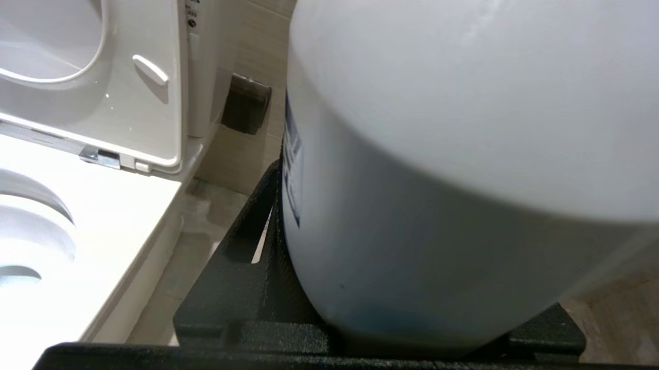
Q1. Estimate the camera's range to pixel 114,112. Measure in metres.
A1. 0.446 meters

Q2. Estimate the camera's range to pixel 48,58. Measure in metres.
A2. 0.414 meters

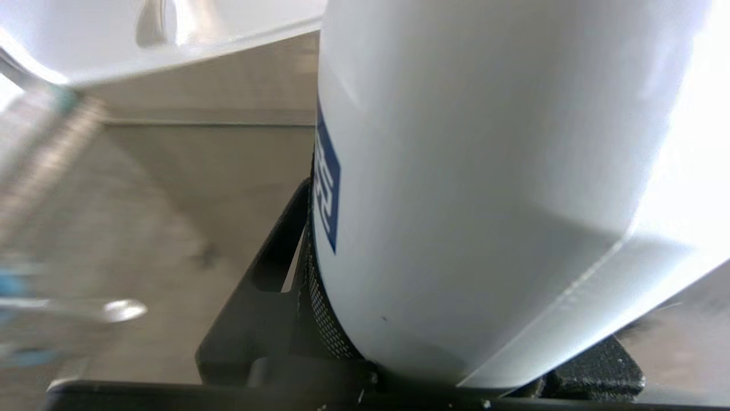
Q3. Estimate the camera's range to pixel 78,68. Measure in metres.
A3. 0.296 meters

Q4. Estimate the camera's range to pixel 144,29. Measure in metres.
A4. 0.273 meters

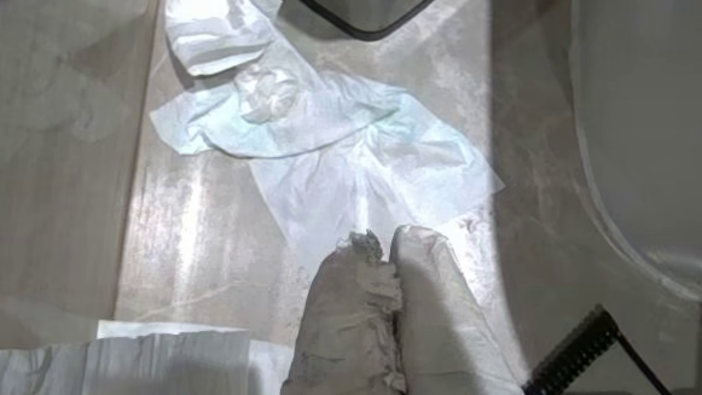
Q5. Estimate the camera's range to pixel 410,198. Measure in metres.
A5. 0.630 meters

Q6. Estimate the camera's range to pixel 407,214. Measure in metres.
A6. 0.628 meters

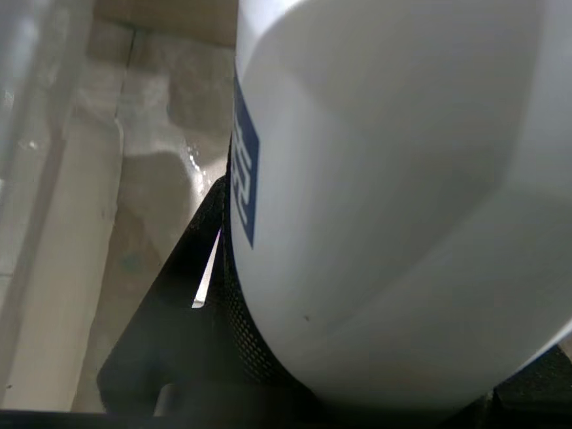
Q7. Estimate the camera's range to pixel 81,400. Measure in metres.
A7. 0.499 meters

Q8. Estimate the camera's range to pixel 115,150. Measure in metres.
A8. 0.585 meters

